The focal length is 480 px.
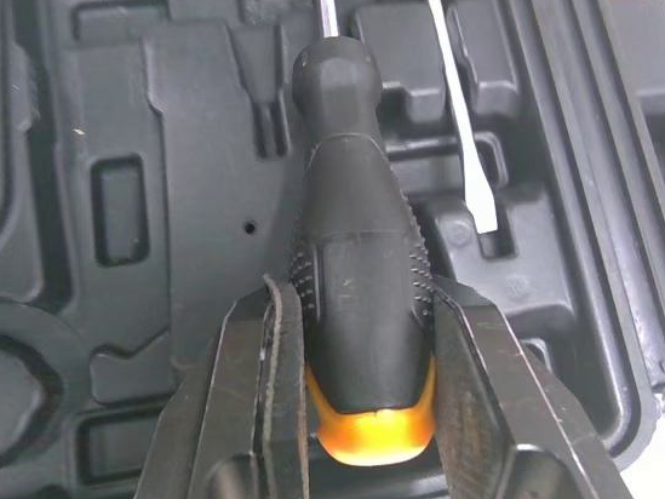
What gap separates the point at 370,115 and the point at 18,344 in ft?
0.316

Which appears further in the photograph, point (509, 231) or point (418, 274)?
point (509, 231)

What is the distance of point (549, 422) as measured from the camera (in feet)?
0.194

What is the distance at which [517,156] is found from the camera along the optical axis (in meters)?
0.126

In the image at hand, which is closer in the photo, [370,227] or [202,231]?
[370,227]

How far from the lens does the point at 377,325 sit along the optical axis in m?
0.079

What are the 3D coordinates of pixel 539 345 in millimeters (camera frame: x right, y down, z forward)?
(54, 25, 125)

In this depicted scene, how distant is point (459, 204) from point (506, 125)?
2.8 cm

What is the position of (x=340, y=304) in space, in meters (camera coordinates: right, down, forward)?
(0.001, 0.009, 0.080)

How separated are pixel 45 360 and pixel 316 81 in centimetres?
9.1

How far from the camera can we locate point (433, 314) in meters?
0.084

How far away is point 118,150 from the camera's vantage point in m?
0.125

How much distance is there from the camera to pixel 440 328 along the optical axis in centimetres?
8.1

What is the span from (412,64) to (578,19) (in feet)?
0.147

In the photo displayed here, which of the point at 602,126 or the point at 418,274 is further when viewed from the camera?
the point at 602,126

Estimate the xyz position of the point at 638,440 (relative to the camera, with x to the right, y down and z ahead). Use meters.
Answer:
(0.066, 0.041, 0.104)

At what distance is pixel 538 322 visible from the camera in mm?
120

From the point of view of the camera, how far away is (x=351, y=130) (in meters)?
0.094

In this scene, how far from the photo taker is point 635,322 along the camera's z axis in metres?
0.112

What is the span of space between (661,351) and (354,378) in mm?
80

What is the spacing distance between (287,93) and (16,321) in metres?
0.086
